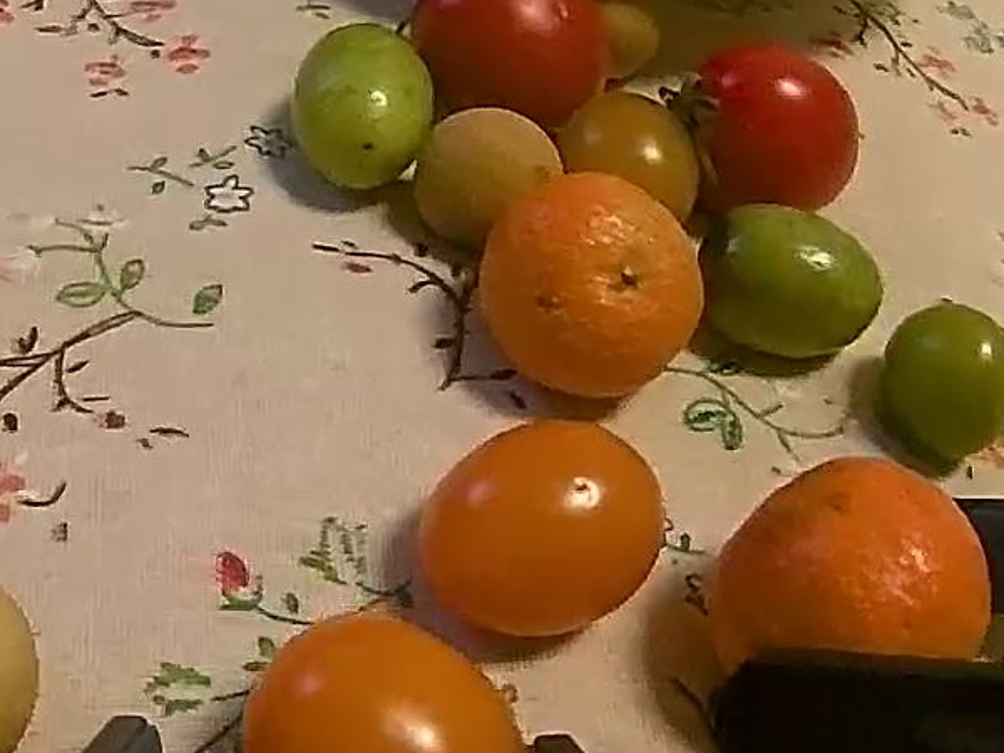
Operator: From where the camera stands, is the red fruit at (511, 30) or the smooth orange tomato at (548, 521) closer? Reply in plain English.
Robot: That would be the smooth orange tomato.
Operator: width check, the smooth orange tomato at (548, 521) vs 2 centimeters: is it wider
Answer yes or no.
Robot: Yes.
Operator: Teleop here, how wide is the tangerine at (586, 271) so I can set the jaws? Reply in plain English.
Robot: About 3.6 centimeters.
